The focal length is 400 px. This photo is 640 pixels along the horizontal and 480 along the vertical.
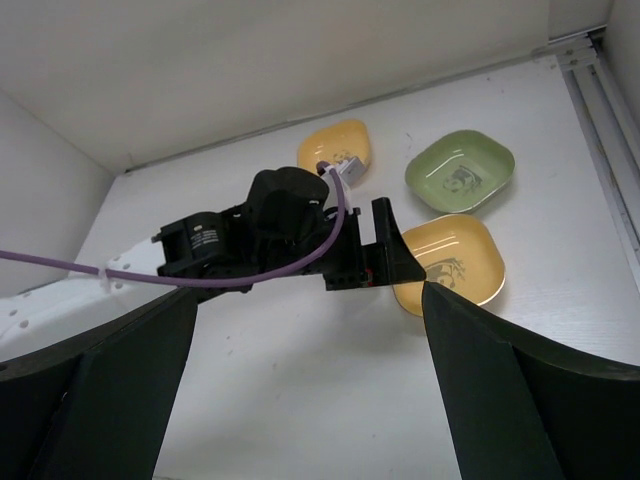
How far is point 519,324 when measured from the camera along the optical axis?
1.568 ft

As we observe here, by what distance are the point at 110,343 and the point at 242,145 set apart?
884 millimetres

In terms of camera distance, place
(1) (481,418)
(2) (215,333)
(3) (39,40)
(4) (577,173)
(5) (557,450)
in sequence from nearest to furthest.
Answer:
(5) (557,450), (1) (481,418), (4) (577,173), (2) (215,333), (3) (39,40)

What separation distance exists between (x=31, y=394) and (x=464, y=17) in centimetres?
80.2

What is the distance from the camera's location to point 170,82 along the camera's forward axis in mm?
858

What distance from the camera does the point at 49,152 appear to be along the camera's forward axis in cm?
100.3

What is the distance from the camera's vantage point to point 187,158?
1.000 m

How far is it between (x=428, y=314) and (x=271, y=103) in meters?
0.823

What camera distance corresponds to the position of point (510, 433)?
0.080 m

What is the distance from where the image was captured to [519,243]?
53.1cm

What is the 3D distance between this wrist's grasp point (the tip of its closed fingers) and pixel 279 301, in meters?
0.504

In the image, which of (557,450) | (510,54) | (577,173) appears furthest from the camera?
(510,54)

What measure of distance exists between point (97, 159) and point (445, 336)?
1218 millimetres

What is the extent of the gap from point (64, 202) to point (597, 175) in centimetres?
115.4

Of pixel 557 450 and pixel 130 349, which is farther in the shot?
pixel 130 349

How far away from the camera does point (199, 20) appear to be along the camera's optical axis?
2.394 feet

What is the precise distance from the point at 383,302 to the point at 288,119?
0.532 meters

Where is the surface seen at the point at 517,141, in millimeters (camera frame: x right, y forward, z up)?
(308, 618, 160)

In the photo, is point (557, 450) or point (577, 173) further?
point (577, 173)

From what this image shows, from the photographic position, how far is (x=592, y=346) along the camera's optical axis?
1.428 feet

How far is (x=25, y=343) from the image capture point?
1.113 ft

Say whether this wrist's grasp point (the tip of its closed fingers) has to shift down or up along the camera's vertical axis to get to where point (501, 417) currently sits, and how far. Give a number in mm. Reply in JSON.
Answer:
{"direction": "down", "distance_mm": 18}

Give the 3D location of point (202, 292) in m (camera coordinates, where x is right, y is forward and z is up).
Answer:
(-0.111, 0.369, -0.046)

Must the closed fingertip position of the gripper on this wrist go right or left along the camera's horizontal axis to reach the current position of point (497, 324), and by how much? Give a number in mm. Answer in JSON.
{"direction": "right", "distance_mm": 50}

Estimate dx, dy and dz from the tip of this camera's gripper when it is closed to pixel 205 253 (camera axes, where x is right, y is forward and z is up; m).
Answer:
(-0.101, 0.211, 0.009)

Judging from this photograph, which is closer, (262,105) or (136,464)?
(136,464)

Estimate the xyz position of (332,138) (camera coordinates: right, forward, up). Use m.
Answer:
(0.021, 0.771, 0.203)
